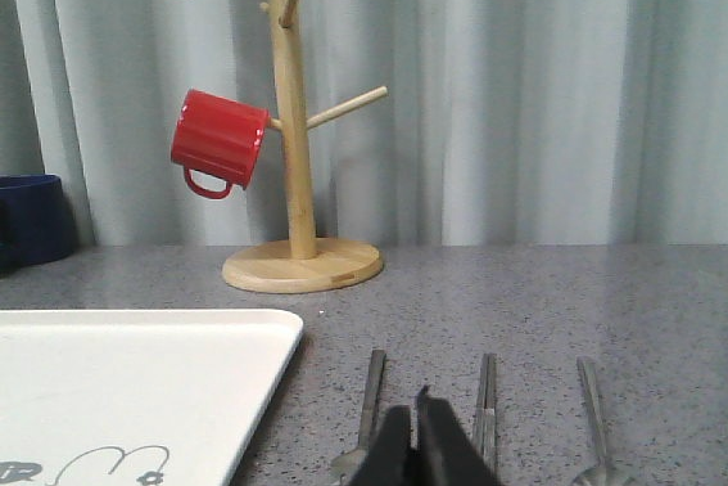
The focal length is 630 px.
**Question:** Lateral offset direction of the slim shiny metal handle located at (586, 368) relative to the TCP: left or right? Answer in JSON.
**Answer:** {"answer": "right"}

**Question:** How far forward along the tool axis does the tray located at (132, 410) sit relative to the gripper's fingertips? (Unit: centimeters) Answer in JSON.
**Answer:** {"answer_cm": 20.7}

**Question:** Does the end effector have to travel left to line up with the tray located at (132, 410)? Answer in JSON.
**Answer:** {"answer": true}

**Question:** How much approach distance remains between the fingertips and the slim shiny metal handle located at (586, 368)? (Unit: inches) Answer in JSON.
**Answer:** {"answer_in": 9.9}

